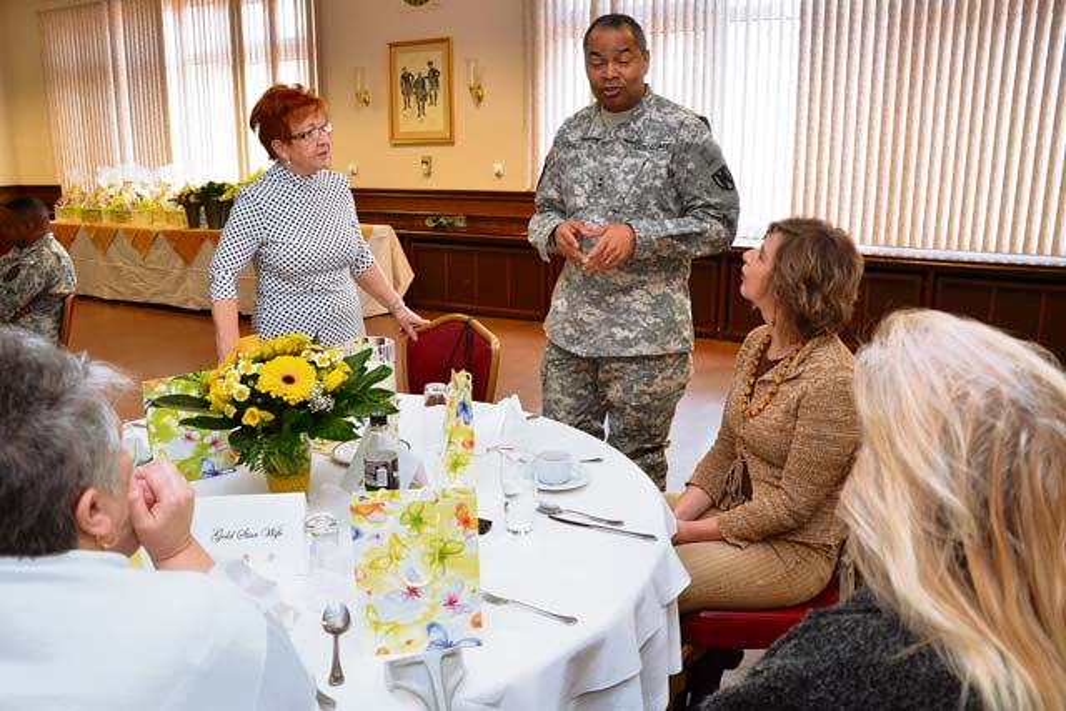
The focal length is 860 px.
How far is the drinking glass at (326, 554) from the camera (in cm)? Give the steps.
Opposite edges: (322, 511), (333, 605)
Physical span across the view ≈ 15.6 cm
Span in the image = √((333 - 322)² + (605 - 511)²) = 95 px
Distance = focal length · physical span / span in the image = 860 · 15.6 / 95 = 141.2 cm
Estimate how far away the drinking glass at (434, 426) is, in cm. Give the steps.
Opposite edges: (439, 382), (434, 461)
Physical span across the view ≈ 19.1 cm
Span in the image = √((439 - 434)² + (461 - 382)²) = 79 px
Distance = focal length · physical span / span in the image = 860 · 19.1 / 79 = 207.9 cm
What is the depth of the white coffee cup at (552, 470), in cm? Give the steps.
Opposite edges: (532, 467), (573, 467)
Physical span across the view ≈ 8.8 cm
Span in the image = 573 - 532 = 41 px
Distance = focal length · physical span / span in the image = 860 · 8.8 / 41 = 184.6 cm
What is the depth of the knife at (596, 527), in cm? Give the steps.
Opposite edges: (548, 516), (657, 538)
Physical span across the view ≈ 20.9 cm
Span in the image = √((657 - 548)² + (538 - 516)²) = 111 px
Distance = focal length · physical span / span in the image = 860 · 20.9 / 111 = 161.9 cm
